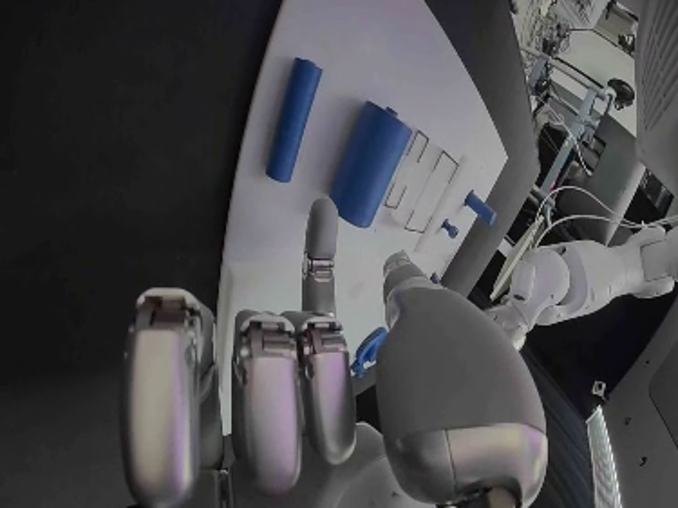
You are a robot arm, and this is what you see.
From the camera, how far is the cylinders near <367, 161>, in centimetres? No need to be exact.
The depth is 14 centimetres.

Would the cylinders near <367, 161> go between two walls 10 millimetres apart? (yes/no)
No

